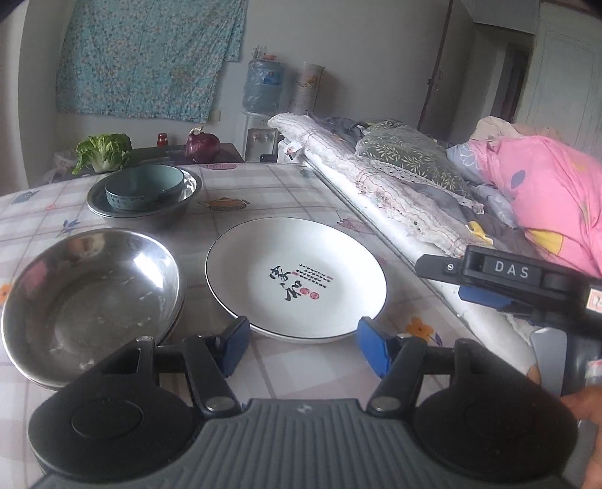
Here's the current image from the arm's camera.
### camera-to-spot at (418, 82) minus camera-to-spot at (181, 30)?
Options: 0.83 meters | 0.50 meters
0.83 meters

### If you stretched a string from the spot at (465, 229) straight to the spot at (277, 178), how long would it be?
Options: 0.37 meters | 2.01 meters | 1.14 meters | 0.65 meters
0.37 meters

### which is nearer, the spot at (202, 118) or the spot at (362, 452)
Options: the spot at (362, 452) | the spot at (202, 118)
the spot at (362, 452)

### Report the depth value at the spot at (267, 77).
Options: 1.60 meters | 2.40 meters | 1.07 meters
1.60 meters

